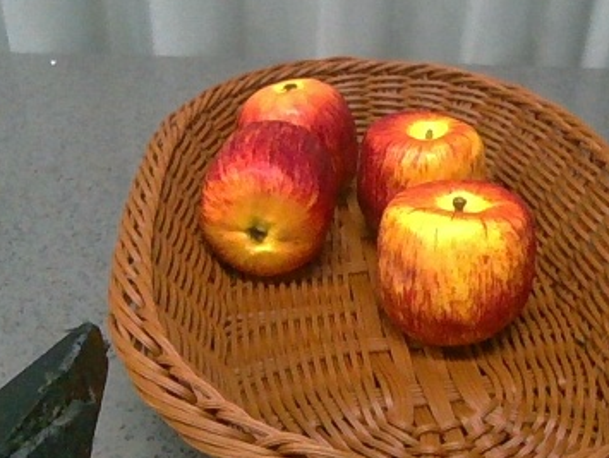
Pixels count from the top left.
The distance from the camera to the apples at x=453, y=263 is 26.1 cm.
The camera is separated from the spot at x=409, y=409 by 26.5 cm.
Weighing the spot at x=309, y=417 against the spot at x=289, y=337 for camera distance, the nearer is the spot at x=309, y=417.
The spot at x=481, y=105 is at a depth of 42.3 cm.
In the comparison between the spot at x=54, y=40 and the spot at x=52, y=114, the closer to the camera is the spot at x=52, y=114.
